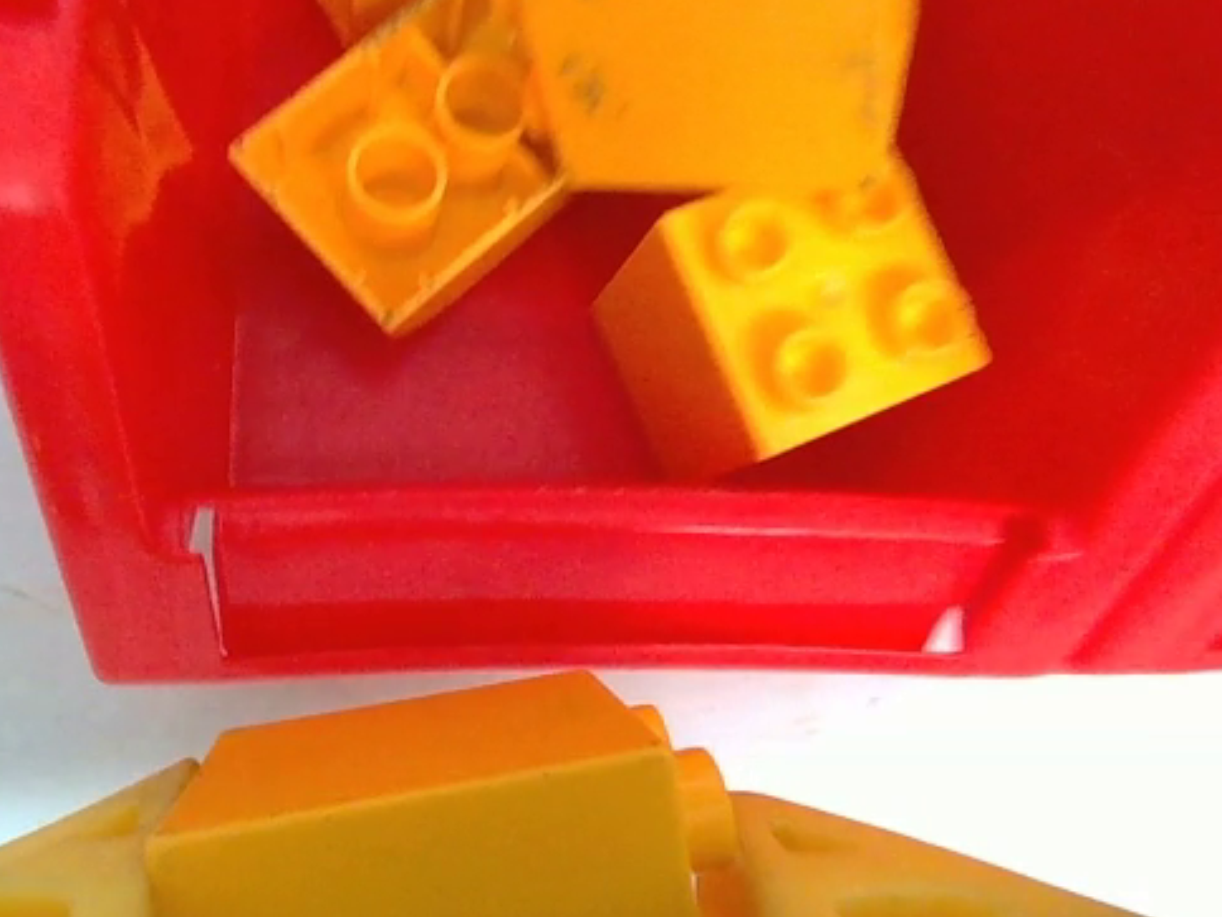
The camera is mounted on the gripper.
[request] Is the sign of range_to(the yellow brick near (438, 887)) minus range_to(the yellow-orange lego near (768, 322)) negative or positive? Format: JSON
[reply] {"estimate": "negative"}
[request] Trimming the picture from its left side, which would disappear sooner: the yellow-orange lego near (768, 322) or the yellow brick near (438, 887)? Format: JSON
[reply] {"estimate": "the yellow brick"}
